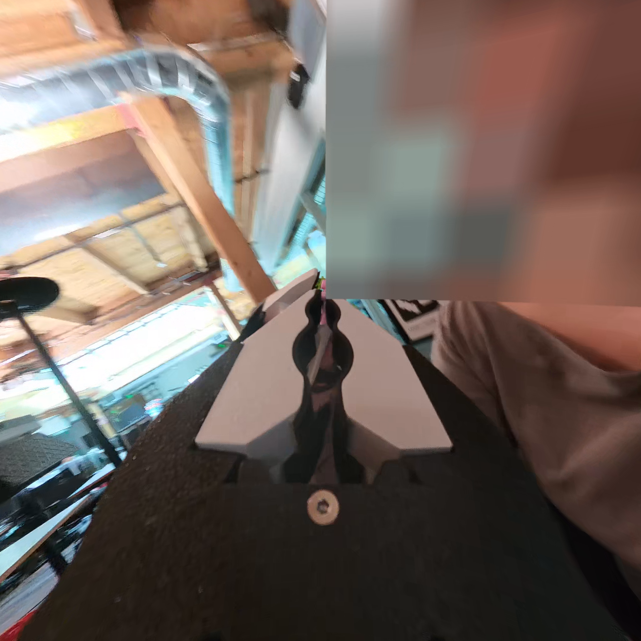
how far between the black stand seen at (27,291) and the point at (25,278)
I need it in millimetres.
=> about 103 mm
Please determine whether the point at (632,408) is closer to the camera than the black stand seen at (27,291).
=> yes
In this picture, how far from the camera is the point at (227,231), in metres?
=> about 1.78 m
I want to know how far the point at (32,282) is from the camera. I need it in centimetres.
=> about 124 cm
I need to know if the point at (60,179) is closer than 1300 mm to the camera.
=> no
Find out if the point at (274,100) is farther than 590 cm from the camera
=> no
